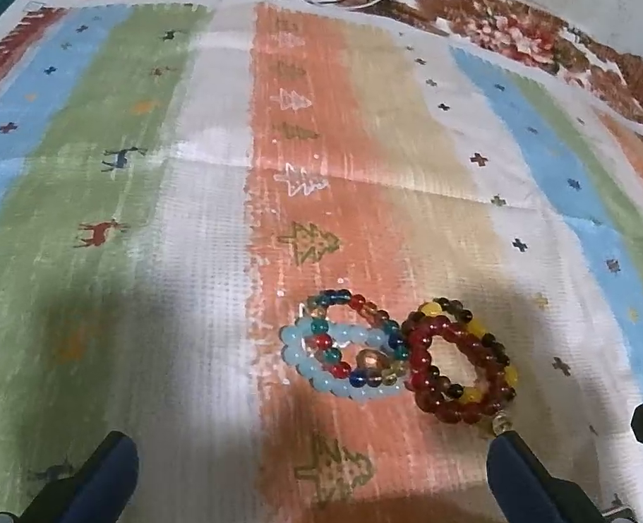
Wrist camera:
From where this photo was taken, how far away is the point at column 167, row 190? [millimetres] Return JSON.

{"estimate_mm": 297}

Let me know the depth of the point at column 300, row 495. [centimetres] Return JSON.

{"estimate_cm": 18.9}

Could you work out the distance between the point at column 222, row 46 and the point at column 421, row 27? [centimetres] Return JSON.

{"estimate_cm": 39.8}

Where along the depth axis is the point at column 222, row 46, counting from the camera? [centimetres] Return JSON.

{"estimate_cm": 46.5}

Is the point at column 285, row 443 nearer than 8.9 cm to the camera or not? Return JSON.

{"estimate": false}

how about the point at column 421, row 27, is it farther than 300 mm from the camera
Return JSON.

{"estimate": true}

